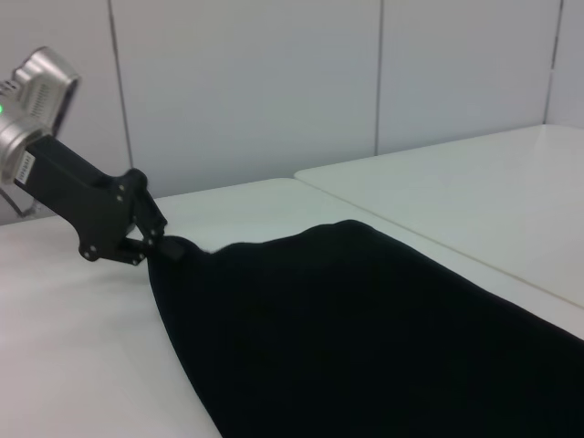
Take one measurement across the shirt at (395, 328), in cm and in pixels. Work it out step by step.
Real size ≈ 29.6 cm
Edges: (166, 328), (561, 328)
Apparent size = 561 - 166 = 395 px
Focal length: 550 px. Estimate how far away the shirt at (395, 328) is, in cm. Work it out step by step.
Depth = focal length · real size / apparent size = 550 · 29.6 / 395 = 41.2 cm
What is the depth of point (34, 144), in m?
0.46
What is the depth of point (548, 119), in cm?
110.1
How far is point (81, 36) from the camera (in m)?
0.70
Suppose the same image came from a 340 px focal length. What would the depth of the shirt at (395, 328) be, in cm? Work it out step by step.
Depth = focal length · real size / apparent size = 340 · 29.6 / 395 = 25.5 cm
